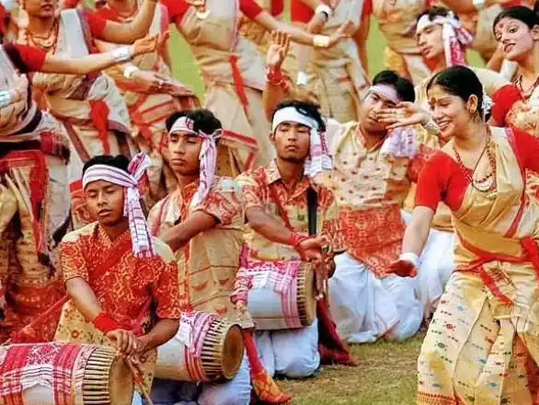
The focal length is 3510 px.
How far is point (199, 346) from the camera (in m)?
12.017
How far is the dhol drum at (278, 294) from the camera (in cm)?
1353.7
